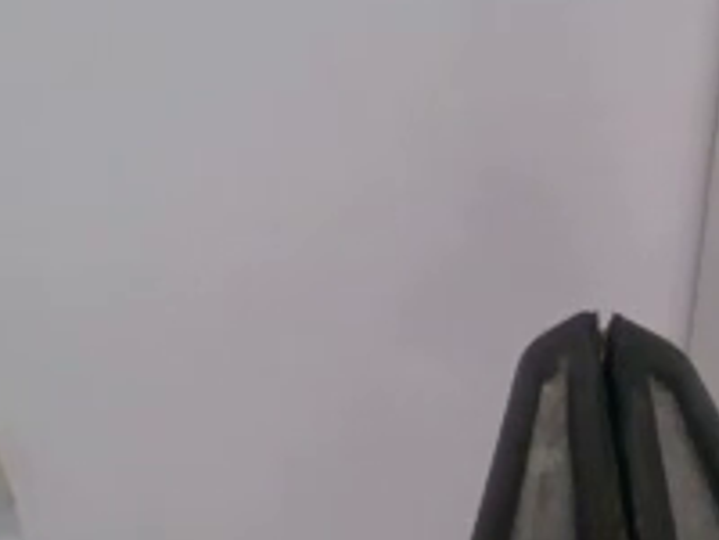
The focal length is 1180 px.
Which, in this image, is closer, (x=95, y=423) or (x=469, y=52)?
(x=469, y=52)

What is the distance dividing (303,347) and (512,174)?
22.1 cm

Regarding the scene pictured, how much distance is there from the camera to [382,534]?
1.06 meters

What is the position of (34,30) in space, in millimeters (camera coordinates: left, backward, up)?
(210, -808, 153)

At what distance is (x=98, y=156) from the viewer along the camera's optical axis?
855mm

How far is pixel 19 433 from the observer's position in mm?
993

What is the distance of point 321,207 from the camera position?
875 millimetres

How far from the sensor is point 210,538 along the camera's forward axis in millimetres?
1060

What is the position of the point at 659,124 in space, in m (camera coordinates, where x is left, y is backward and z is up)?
(-0.213, -0.827, 0.104)

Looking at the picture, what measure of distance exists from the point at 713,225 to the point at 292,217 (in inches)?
12.14

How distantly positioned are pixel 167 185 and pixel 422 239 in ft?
0.62

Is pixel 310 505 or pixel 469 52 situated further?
pixel 310 505

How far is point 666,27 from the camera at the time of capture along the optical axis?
0.79m

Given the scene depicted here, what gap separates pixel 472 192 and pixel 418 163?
45 millimetres

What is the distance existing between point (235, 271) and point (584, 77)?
0.30 meters

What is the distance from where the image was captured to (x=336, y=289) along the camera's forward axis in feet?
2.99

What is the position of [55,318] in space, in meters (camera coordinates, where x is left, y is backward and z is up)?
(0.233, -0.930, -0.040)

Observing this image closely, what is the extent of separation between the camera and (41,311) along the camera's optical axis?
3.037 ft

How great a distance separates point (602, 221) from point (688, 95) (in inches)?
4.46

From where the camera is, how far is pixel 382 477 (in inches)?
40.03
